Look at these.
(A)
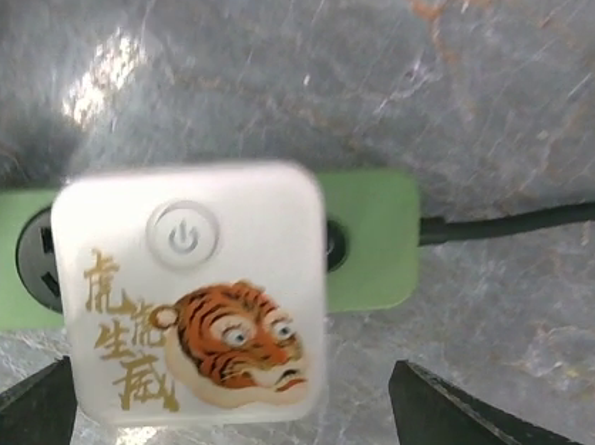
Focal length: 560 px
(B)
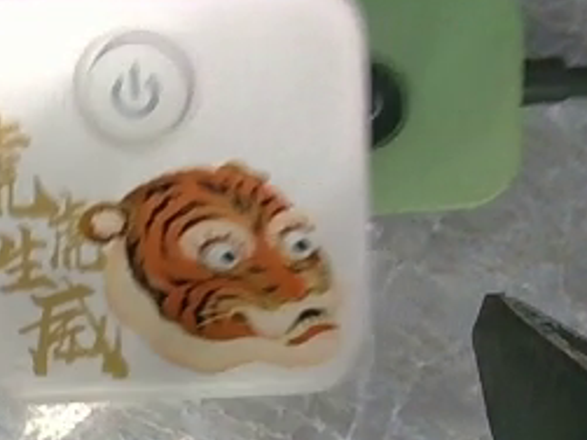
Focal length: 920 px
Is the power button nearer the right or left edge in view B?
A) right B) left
B
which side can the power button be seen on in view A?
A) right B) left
B
